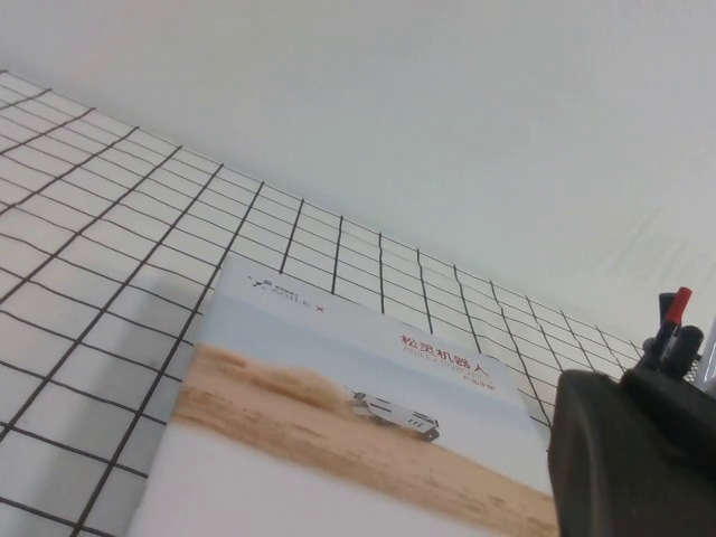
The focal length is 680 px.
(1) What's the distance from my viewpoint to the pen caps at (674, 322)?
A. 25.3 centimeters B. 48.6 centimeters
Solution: B.
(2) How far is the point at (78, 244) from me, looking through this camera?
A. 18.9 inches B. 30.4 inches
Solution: A.
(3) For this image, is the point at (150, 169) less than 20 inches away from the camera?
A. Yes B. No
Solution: B.
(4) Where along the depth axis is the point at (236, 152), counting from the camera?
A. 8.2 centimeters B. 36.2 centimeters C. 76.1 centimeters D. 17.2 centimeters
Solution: C.
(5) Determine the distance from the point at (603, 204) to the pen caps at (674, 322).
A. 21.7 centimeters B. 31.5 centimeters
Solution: B.
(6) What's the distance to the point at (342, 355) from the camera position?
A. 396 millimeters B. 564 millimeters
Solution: A.
